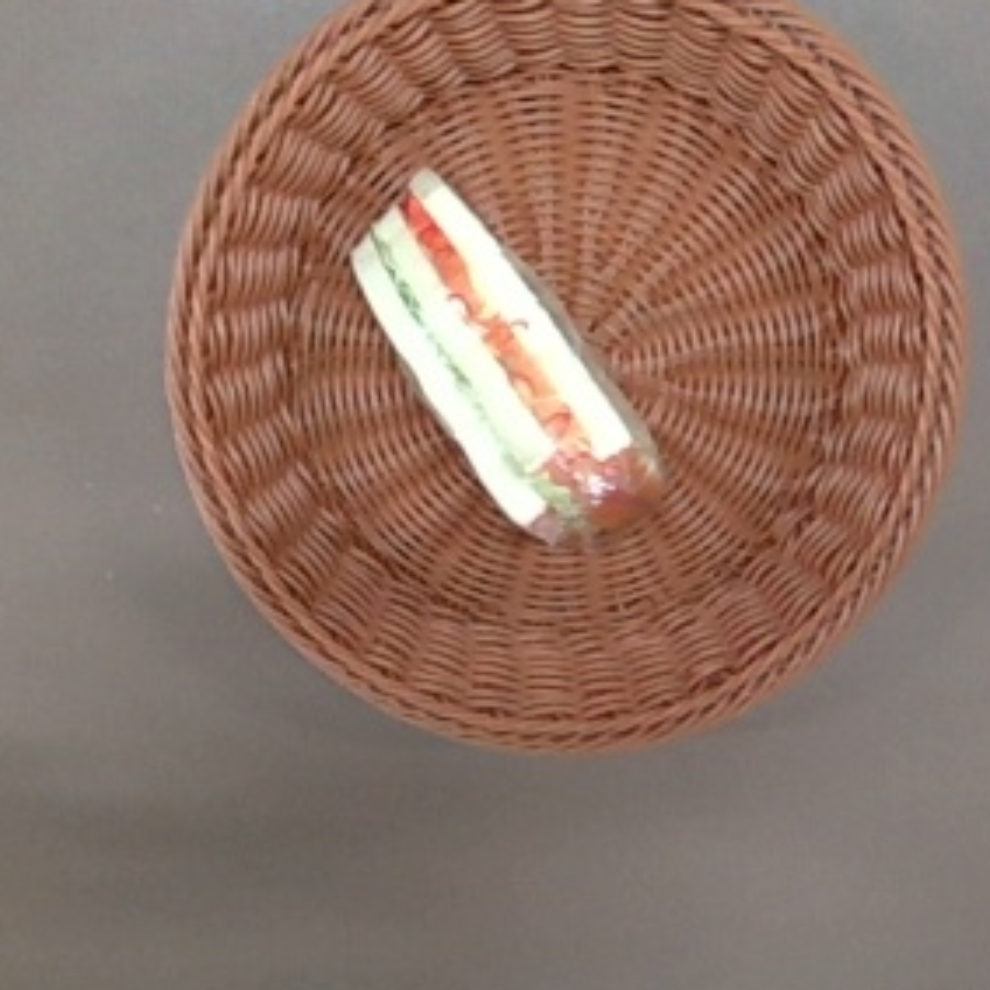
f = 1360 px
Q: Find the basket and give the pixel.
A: (x=816, y=536)
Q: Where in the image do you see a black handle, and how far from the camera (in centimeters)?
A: This photo doesn't show any black handle.
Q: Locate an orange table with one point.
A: I don't see any orange table in this image.
